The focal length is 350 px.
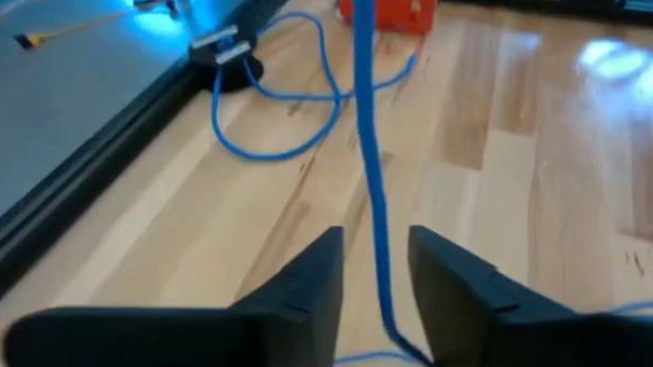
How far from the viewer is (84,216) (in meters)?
0.264

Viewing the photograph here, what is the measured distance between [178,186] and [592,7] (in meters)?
0.491

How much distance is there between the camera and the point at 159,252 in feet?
0.794

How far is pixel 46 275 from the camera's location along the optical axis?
0.233 m

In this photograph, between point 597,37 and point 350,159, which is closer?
point 350,159

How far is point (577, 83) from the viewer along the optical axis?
1.109 ft

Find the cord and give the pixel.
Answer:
[370, 171]

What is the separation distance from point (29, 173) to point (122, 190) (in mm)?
1663

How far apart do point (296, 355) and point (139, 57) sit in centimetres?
245.8

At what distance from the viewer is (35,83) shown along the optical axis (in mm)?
1956

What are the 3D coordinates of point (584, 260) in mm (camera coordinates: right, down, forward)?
(169, 51, 222)

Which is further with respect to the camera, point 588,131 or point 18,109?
point 18,109

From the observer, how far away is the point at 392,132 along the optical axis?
0.308 m

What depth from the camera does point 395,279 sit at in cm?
22.2

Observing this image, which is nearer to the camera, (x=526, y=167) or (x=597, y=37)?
(x=526, y=167)

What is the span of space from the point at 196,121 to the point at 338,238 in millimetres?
273

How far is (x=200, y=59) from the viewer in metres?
0.337

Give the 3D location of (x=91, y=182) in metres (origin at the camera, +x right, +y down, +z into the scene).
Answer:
(-0.180, 0.000, 0.270)
